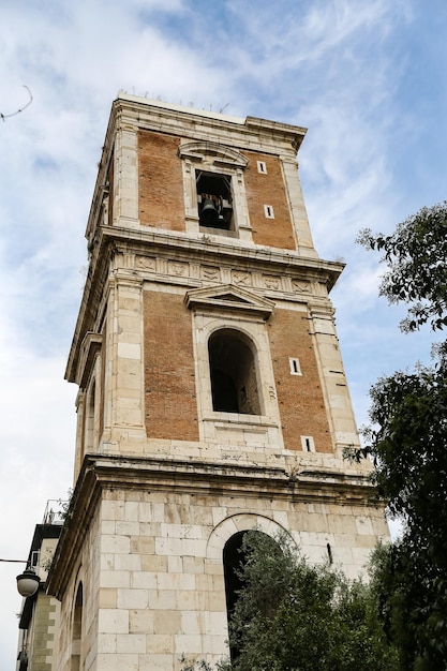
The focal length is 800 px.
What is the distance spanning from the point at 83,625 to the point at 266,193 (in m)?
13.5

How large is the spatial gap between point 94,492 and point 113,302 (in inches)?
201

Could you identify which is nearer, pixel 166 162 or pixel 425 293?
pixel 425 293

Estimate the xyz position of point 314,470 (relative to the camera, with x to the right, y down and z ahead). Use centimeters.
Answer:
(195, 288, 1722)

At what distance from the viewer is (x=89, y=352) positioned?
20797mm

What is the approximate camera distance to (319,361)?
1991 centimetres

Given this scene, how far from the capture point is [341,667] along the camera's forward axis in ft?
35.0

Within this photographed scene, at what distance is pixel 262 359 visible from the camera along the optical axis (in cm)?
1936

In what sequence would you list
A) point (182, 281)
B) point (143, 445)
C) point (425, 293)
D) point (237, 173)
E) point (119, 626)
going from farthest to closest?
point (237, 173) > point (182, 281) > point (143, 445) > point (119, 626) > point (425, 293)

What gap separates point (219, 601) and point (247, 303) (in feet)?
25.7

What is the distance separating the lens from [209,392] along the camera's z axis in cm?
1828

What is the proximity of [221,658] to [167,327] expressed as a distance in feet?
25.8

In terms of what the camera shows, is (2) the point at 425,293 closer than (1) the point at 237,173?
Yes

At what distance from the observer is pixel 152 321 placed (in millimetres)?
19172

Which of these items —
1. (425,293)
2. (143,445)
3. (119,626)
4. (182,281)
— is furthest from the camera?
(182,281)

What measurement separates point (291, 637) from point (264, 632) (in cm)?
82

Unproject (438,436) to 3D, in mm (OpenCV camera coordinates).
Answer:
(2255, 1060, 8422)

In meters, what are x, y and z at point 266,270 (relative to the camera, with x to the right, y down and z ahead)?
(1.13, -1.71, 21.27)

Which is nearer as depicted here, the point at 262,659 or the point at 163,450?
the point at 262,659

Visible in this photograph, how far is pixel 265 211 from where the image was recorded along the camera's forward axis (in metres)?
23.4

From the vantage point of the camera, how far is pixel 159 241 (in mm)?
20484

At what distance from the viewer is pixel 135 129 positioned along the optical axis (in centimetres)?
2406

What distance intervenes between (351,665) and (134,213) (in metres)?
13.9
